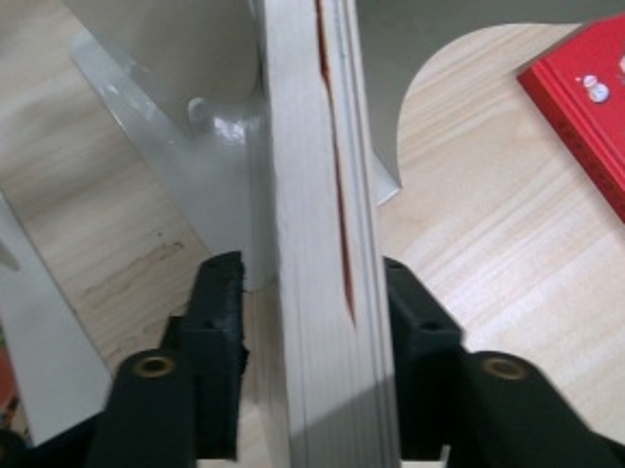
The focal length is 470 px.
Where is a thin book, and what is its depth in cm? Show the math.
Location: (324, 269)
Edges: (279, 263), (381, 257)
Size in pixels = sqrt((381 - 279)^2 + (263 - 257)^2) = 102 px
Real size ≈ 1.7 cm
Depth = focal length * real size / size in pixels = 470 * 1.7 / 102 = 7.8 cm
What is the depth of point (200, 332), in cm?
7.7
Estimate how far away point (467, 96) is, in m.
0.218
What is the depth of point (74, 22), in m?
0.205
